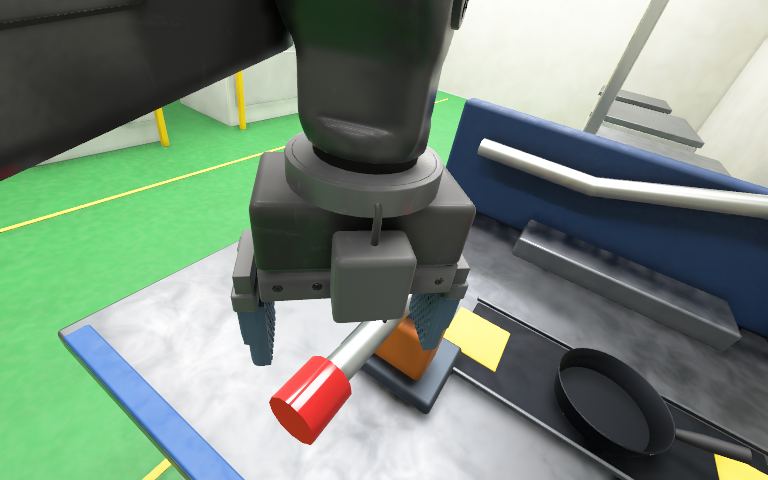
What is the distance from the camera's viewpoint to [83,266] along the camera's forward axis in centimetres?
171.0

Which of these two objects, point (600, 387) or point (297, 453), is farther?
point (600, 387)

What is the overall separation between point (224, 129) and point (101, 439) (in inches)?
116.98

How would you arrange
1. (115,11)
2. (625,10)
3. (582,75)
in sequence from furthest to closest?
(582,75) > (625,10) > (115,11)

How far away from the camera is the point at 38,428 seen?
113.2 cm

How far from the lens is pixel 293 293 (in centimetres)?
15.6

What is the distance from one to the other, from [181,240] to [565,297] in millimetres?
2025

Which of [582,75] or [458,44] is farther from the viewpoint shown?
[458,44]

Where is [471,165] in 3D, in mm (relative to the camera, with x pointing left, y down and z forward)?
(-268, -228, 1024)

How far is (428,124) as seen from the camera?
13.4 centimetres

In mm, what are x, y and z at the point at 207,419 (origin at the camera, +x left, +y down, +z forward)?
(247, 251, 468)

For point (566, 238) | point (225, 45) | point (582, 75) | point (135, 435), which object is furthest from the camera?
point (582, 75)

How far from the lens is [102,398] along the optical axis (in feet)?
4.06

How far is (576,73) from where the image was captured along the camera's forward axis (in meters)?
5.61

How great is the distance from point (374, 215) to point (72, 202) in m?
2.78

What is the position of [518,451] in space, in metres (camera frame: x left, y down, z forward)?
(-0.203, 0.320, 0.506)

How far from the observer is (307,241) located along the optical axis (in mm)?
139

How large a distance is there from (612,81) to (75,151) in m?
3.44

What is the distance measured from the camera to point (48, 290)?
5.130ft

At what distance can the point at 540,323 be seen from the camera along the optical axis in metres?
0.73

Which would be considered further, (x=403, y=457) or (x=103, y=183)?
(x=103, y=183)

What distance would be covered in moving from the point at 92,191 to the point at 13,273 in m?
0.80

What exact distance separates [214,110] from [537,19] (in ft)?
17.54
